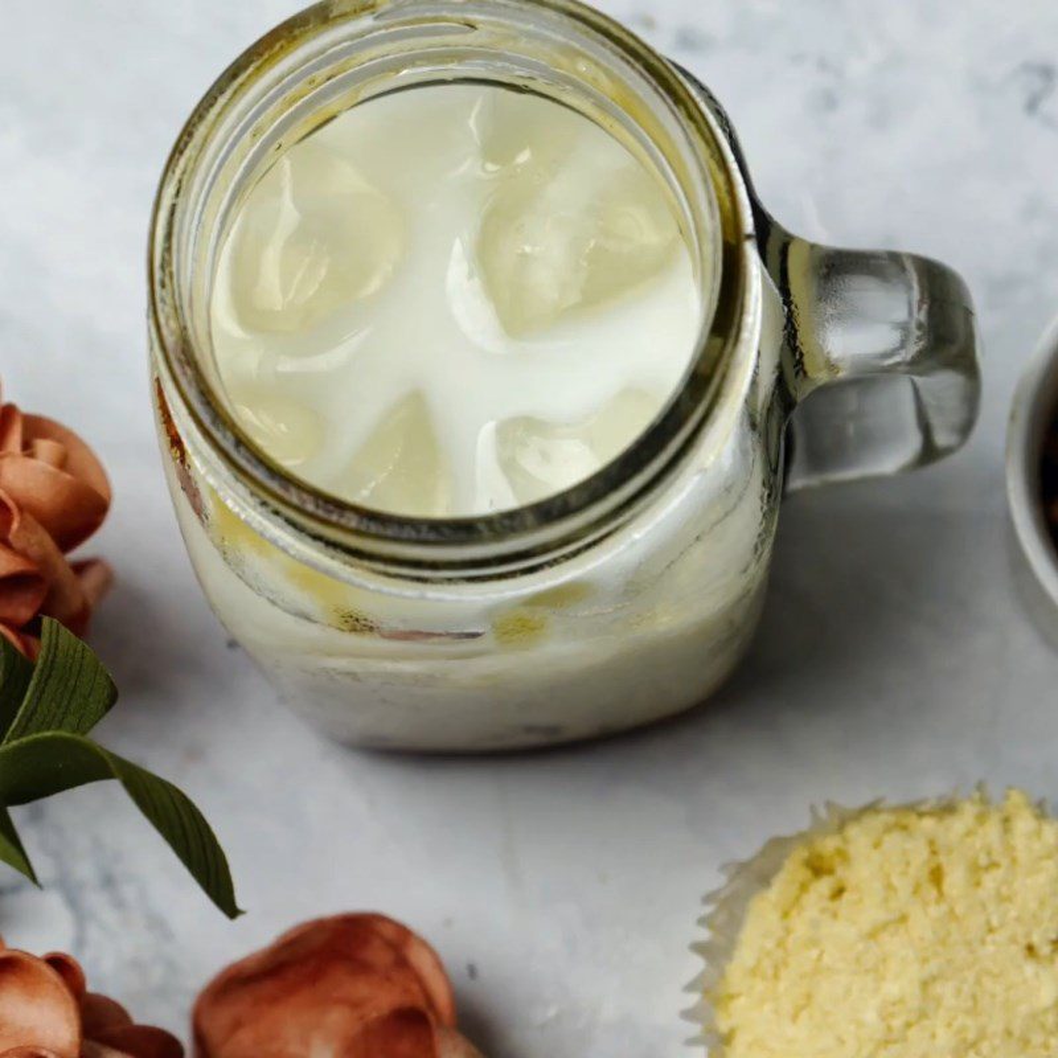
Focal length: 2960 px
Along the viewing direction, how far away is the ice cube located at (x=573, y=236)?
Approx. 381 mm.

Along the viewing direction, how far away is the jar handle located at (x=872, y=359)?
Approx. 381 mm.

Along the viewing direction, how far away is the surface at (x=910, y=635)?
Approx. 459 mm.

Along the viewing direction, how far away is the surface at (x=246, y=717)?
Approx. 459 mm.

